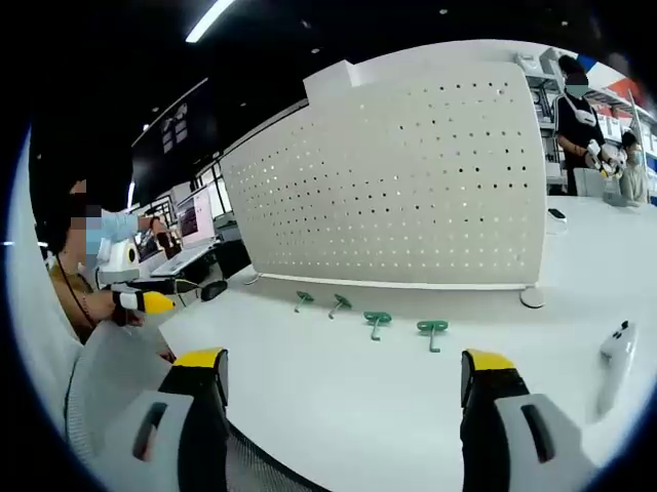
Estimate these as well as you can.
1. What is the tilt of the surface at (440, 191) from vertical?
0 degrees.
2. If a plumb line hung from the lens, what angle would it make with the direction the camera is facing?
72 degrees.
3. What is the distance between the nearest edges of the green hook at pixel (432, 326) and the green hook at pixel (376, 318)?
49 millimeters.
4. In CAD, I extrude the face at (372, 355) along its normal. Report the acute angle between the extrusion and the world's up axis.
0 degrees.
